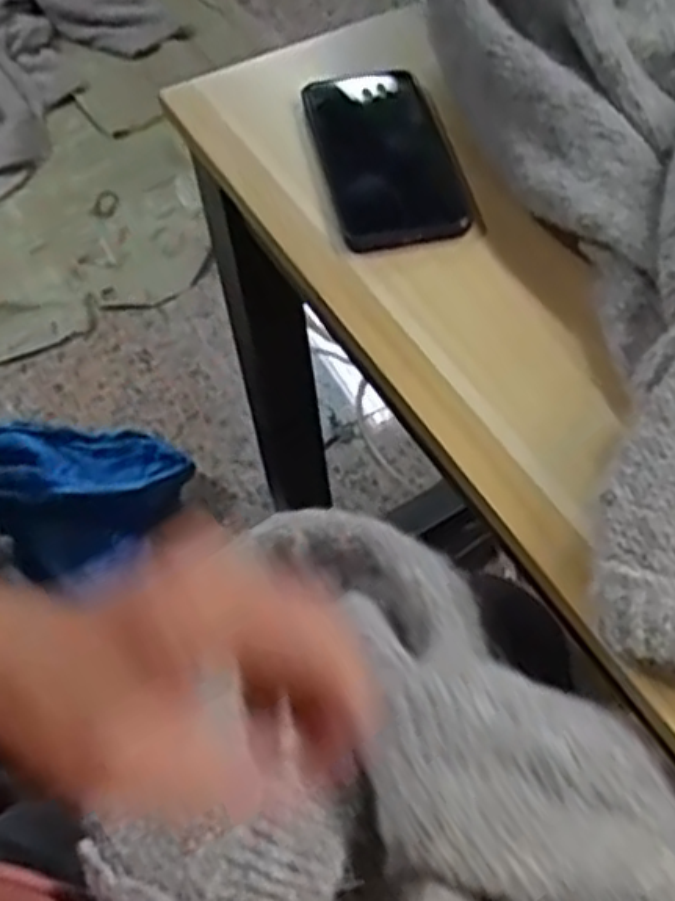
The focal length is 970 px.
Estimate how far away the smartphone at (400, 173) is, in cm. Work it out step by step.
Opposite edges: (362, 74), (414, 245)
Physical size across the line of sight ≈ 11.2 cm
Size in pixels = √((414 − 362)² + (245 − 74)²) = 179 px
Distance from the camera = focal length × physical size / size in pixels = 970 × 11.2 / 179 = 60.7 cm
